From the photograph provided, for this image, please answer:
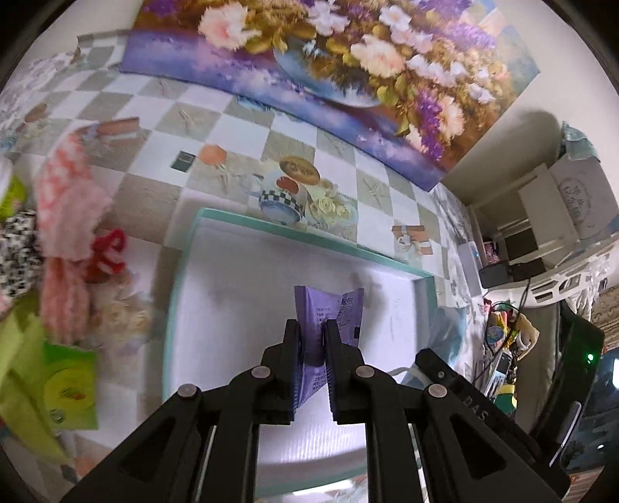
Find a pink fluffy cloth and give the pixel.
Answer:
(69,204)

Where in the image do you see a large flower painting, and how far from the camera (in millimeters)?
(329, 69), 237 millimeters

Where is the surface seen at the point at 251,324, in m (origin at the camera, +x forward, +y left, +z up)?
(0.190, 0.047, -0.048)

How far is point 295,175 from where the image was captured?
262 mm

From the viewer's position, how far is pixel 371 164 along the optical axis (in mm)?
344

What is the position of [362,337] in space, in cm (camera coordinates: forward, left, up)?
(24.0, -5.8, -7.6)

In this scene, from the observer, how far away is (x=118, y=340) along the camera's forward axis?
134 millimetres

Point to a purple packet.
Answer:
[341, 309]

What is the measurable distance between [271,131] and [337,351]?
275mm

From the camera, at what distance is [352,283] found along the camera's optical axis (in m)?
0.252

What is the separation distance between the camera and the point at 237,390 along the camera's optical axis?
2.63 inches

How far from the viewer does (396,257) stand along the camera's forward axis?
308mm

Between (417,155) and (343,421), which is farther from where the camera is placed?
(417,155)

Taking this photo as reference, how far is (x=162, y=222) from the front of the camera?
17.7 centimetres

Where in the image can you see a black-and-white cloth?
(17, 247)

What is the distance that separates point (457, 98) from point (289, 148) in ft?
0.938

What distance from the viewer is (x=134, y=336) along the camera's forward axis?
142 millimetres

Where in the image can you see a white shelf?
(542, 216)

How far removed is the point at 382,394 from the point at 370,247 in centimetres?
23.5

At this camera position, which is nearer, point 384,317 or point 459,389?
point 459,389

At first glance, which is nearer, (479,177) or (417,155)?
(417,155)

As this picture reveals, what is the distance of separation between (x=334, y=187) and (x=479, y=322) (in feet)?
1.363
